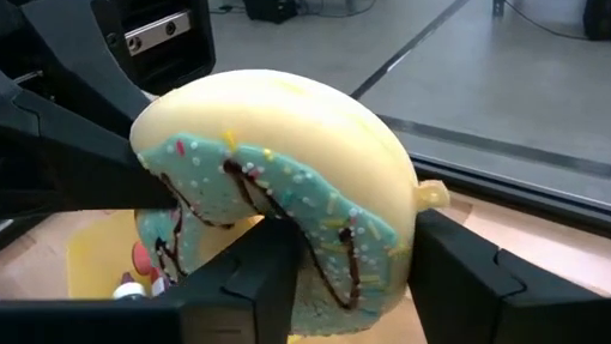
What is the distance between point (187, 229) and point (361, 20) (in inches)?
138.33

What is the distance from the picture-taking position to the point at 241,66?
10.288 feet

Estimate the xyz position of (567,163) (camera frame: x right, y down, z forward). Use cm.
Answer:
(114.9, -3.7, 165.4)

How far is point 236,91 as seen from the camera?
0.084 metres

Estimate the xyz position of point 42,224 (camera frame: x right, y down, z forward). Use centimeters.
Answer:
(-33.7, 6.7, 51.1)

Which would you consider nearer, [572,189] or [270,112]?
[270,112]

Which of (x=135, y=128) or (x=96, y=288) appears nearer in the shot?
(x=135, y=128)

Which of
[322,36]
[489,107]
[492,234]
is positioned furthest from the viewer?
[322,36]

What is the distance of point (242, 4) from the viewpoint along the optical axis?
4191 mm

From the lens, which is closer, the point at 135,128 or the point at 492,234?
the point at 135,128

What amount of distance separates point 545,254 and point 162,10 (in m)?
0.338

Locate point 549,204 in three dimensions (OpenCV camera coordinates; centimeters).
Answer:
(21.8, 2.9, 33.8)

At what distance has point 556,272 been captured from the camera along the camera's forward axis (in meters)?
0.308

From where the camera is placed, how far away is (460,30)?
111.84 inches

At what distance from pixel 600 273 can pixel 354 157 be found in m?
0.323

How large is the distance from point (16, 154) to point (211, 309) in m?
0.113

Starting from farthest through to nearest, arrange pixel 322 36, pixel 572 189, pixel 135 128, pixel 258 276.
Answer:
pixel 322 36 > pixel 572 189 > pixel 135 128 > pixel 258 276

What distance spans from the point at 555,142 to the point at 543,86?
0.510m

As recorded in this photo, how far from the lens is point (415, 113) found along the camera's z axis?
2.187 m

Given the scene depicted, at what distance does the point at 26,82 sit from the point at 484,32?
310.5 centimetres

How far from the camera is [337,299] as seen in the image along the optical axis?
94 mm

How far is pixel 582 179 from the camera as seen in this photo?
157.2 centimetres

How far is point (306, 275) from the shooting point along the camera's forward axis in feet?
0.309
